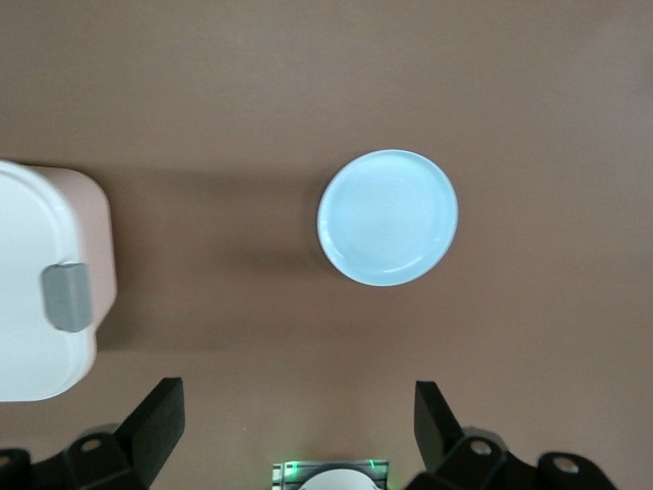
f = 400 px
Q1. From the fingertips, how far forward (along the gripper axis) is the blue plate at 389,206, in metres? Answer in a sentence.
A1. Ignoring sideways offset, the blue plate at 389,206 is ahead of the fingertips along the gripper's pointing direction by 0.374 metres.

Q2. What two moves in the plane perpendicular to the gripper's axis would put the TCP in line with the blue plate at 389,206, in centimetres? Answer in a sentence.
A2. Aligning the claw with the blue plate at 389,206 in the gripper's own frame takes 9.5 centimetres to the right and 7.0 centimetres up.

